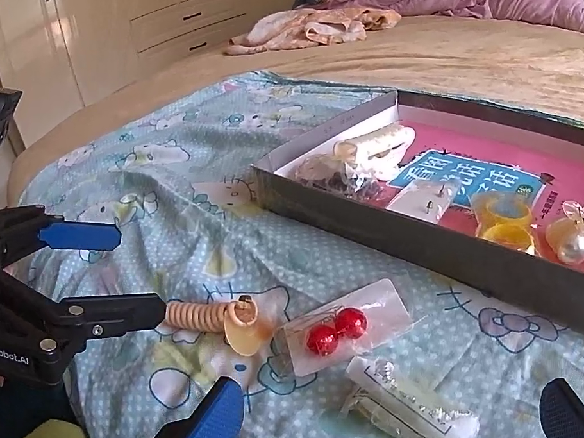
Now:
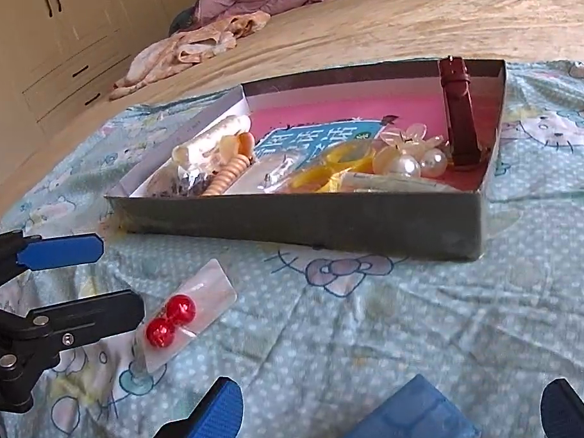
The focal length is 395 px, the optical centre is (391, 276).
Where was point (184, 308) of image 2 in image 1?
[357, 322]
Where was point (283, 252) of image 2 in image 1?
[455, 290]
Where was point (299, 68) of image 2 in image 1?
[448, 89]
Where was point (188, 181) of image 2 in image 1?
[356, 182]
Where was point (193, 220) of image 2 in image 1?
[358, 226]
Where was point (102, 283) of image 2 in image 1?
[233, 258]
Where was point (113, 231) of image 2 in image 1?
[244, 202]
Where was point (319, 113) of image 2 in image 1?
[476, 148]
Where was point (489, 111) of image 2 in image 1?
out of view
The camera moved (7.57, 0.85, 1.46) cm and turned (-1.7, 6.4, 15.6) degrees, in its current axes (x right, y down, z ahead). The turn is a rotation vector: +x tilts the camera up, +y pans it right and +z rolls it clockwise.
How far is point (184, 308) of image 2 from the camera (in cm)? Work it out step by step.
In image 1: (357, 322)
Lens distortion: too large to triangulate
Depth ≈ 18.7 cm
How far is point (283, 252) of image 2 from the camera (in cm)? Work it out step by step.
In image 1: (455, 290)
Lens distortion: small
Corrected for the turn = (455, 290) rotated by (1.7, -6.4, -15.6) degrees = (411, 267)
Parallax in x = 411 - 283 = 128 px
Pixels from centre = 411 - 391 = 20 px
Depth = (focal length · move right - pixels from centre · move ahead) / parallax = (395 · 7.57 - 20 · 1.46) / 128 = (2990.15 - 29.2) / 128 = 2960.95 / 128 = 23.1 cm
